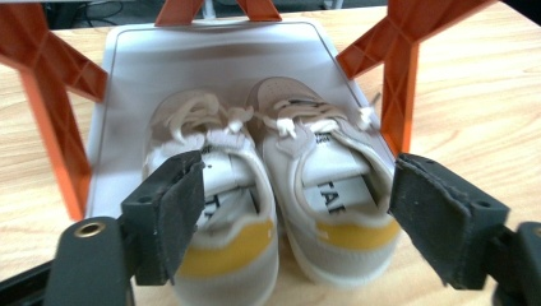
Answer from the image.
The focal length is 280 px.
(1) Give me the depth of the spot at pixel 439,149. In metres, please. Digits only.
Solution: 0.247
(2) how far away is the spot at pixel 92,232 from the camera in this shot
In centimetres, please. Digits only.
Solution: 6.1
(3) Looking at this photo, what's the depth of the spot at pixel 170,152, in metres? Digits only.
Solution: 0.136
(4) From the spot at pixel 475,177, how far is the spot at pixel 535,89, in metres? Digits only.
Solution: 0.176
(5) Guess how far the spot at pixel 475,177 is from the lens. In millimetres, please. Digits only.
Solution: 232
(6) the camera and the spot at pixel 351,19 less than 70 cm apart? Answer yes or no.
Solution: yes
